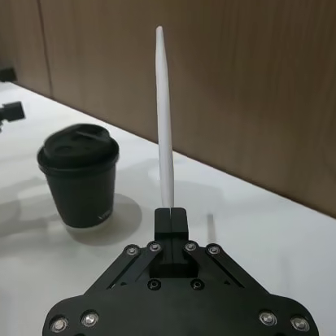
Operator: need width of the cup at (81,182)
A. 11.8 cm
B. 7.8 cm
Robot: B.
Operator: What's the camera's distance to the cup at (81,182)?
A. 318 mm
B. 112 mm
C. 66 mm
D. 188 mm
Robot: A.
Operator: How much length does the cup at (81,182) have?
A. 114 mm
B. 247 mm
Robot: A.
